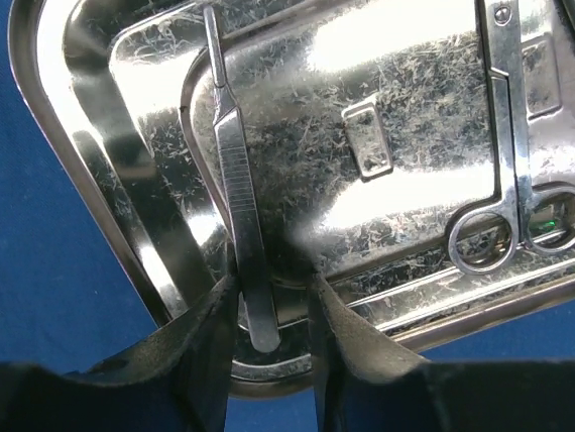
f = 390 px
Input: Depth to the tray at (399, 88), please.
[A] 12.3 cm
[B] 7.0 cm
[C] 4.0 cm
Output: [A]
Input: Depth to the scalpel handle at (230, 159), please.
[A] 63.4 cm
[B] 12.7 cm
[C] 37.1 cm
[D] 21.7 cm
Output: [B]
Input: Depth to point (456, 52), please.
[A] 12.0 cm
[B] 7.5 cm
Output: [A]
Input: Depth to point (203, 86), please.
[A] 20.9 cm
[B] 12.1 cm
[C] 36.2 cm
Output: [B]
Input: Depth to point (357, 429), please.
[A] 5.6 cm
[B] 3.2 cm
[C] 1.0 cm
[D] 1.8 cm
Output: [A]
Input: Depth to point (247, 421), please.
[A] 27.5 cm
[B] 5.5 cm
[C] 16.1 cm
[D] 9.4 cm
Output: [C]
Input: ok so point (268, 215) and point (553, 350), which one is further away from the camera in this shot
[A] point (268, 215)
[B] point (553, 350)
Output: [B]
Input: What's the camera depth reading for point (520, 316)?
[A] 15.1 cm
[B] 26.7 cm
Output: [A]
